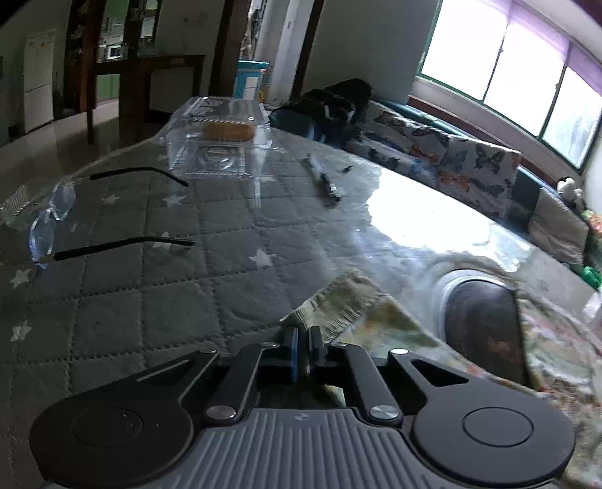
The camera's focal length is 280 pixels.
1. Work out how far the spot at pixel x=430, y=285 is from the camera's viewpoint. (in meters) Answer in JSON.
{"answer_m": 0.262}
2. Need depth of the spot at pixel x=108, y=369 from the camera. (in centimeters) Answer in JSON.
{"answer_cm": 13.0}
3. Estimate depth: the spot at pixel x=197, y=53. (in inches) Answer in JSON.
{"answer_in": 71.7}
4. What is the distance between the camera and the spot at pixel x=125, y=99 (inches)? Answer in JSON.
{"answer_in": 86.0}
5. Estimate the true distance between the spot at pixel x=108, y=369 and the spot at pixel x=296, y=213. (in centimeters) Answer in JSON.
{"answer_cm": 23.3}
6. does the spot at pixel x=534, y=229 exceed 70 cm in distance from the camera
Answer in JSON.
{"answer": true}
